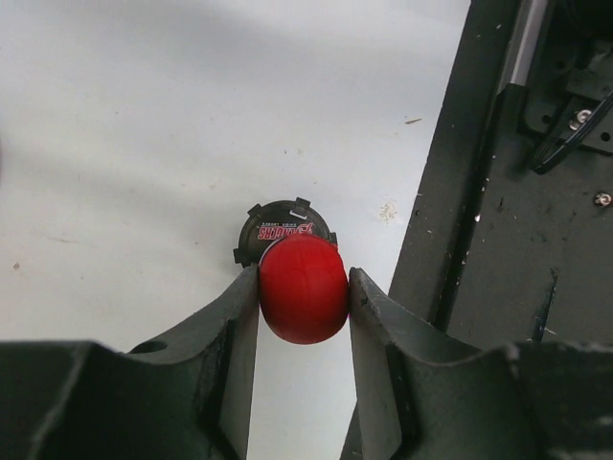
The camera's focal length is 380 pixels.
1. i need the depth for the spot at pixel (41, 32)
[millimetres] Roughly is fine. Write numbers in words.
two hundred sixty-nine millimetres
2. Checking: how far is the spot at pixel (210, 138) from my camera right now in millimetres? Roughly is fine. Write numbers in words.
two hundred sixty-one millimetres
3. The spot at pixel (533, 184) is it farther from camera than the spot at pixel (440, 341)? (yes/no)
yes
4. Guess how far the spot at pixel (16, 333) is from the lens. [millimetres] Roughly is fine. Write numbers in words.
two hundred fifty millimetres
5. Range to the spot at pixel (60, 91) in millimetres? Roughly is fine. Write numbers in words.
two hundred sixty-five millimetres
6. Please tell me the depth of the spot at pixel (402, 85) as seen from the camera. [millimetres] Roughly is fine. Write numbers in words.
two hundred sixty-three millimetres
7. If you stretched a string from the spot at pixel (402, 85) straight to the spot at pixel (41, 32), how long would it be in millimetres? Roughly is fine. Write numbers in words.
two hundred sixty-four millimetres
